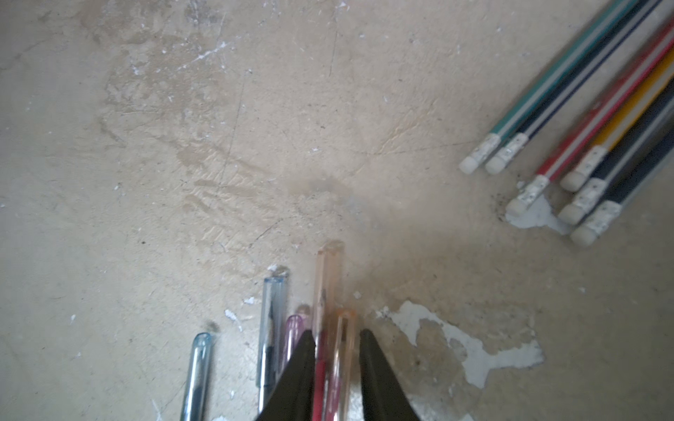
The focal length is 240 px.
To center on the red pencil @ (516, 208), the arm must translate right.
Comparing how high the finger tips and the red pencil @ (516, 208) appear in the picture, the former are lower.
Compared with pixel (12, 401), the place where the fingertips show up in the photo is higher.
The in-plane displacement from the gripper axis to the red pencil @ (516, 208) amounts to 8.1 cm to the right and 4.1 cm up.
